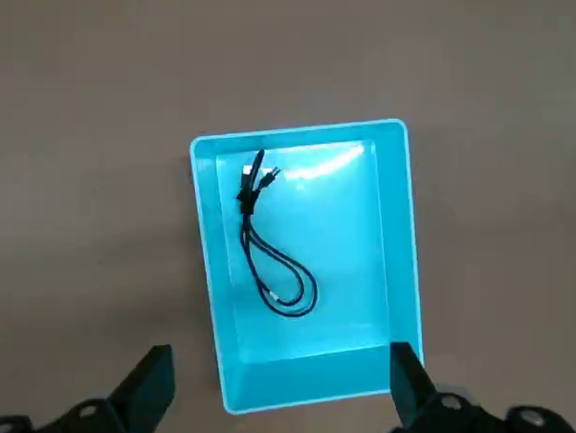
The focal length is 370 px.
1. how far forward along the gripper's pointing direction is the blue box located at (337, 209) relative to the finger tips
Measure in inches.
14.4 inches.
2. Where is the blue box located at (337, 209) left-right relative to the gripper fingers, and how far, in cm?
Right: 5.1 centimetres.
